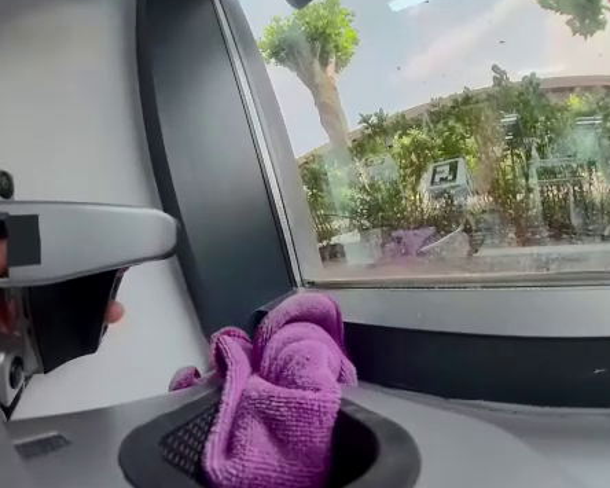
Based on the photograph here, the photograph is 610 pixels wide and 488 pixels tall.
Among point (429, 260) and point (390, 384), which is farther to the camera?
point (429, 260)

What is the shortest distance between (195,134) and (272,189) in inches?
4.00

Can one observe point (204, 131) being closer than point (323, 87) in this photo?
Yes

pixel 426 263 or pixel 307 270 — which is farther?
pixel 307 270

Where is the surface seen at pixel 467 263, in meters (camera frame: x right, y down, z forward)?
(0.142, 0.012, 0.161)

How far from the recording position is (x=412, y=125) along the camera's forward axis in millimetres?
174

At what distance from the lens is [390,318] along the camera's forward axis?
13.0 cm

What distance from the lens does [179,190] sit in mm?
155

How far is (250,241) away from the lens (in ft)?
0.675

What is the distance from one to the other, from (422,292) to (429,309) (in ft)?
0.105

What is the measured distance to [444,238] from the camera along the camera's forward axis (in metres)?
0.175

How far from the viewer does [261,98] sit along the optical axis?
24.6 cm

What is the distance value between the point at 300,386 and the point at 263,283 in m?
0.148

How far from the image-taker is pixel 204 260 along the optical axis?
16.4cm

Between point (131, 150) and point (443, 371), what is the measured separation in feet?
1.021

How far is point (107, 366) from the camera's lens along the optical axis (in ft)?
0.364

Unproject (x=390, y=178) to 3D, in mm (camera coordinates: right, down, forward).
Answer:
(83, -64, 197)
